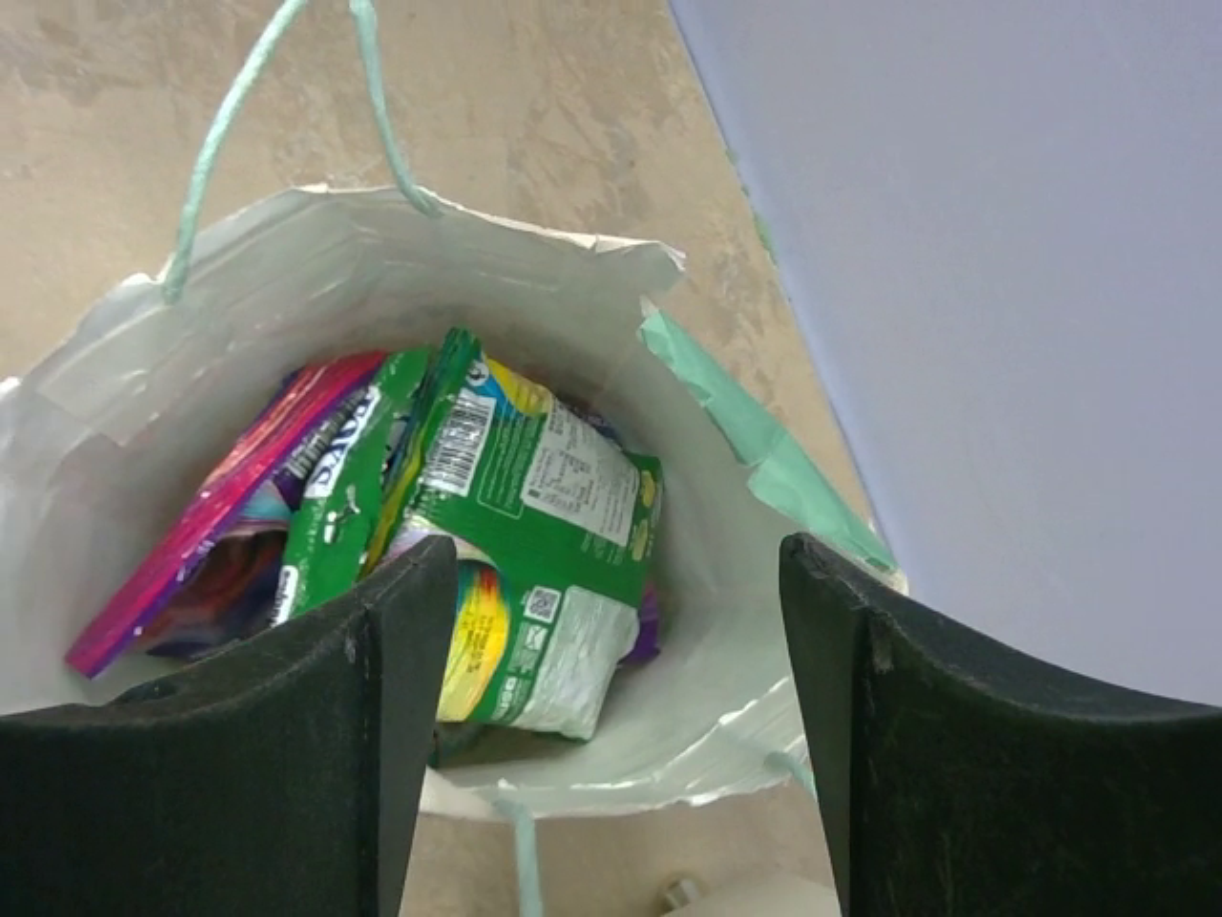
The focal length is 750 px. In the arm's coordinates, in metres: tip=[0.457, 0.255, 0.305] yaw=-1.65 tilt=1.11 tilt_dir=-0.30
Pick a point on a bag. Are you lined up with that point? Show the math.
Bag: at (312, 276)
Going straight down, the gripper lands at: (478, 571)
Error right in the picture ≈ -0.060 m
Error up in the picture ≈ 0.087 m
Picture right, in the arm's axes = (cos(yaw), sin(yaw)) = (cos(-1.65), sin(-1.65)) = (-0.079, -0.997)
Picture up, in the arm's axes = (-sin(yaw), cos(yaw)) = (0.997, -0.079)
Move = error right × picture right + error up × picture up = -0.060 × (-0.079, -0.997) + 0.087 × (0.997, -0.079) = (0.091, 0.053) m
Goal = tip + move = (0.457, 0.255) + (0.091, 0.053) = (0.548, 0.308) m
Distance to move = √(0.091² + 0.053²) = 0.105 m
Lined up (within 0.02 m)? 0.105 ≥ 0.02, so no
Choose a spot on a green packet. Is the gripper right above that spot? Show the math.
Green packet: at (333, 524)
Going straight down, the gripper lands at: (478, 571)
Error right in the picture ≈ -0.049 m
Error up in the picture ≈ 0.013 m
Picture right, in the arm's axes = (cos(yaw), sin(yaw)) = (cos(-1.65), sin(-1.65)) = (-0.079, -0.997)
Picture up, in the arm's axes = (-sin(yaw), cos(yaw)) = (0.997, -0.079)
Move = error right × picture right + error up × picture up = -0.049 × (-0.079, -0.997) + 0.013 × (0.997, -0.079) = (0.017, 0.048) m
Goal = tip + move = (0.457, 0.255) + (0.017, 0.048) = (0.474, 0.303) m
Distance to move = √(0.017² + 0.048²) = 0.051 m
Lined up (within 0.02 m)? 0.051 ≥ 0.02, so no
